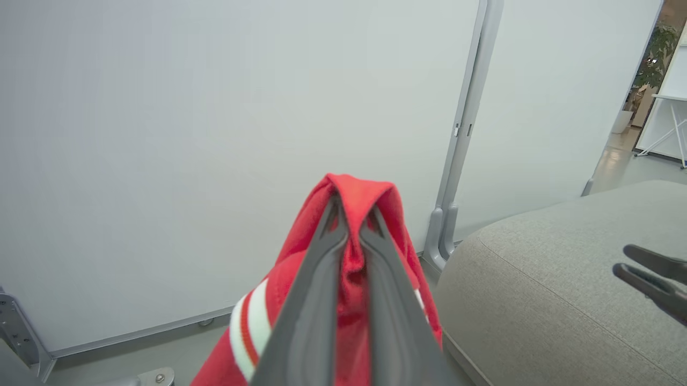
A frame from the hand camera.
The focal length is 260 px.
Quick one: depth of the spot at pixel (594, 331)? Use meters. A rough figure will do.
0.33 metres
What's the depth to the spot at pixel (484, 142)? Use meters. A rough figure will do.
0.79 metres
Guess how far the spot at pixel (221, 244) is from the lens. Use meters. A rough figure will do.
0.54 metres
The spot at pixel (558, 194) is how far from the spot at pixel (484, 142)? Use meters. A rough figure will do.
0.65 metres
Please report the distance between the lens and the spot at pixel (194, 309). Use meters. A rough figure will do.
0.57 metres
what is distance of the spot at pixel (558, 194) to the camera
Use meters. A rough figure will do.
1.14 metres
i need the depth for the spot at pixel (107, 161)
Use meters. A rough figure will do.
0.40 metres
